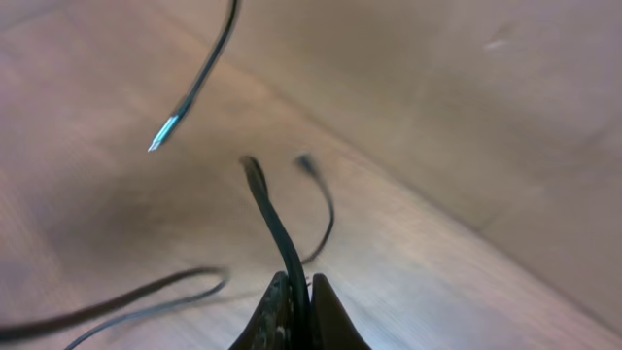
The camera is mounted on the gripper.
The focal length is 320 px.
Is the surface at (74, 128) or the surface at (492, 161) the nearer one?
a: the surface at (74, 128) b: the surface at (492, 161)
b

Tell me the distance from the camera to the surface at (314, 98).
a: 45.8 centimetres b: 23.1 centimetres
a

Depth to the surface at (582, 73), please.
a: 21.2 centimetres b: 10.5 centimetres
a

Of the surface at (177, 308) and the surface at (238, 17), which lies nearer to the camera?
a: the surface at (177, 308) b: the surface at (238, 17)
a

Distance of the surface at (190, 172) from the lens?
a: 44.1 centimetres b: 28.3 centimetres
a

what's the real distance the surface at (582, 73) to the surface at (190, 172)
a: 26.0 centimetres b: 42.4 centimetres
b

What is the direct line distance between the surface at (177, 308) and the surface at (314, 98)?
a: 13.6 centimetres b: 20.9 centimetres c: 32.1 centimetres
c

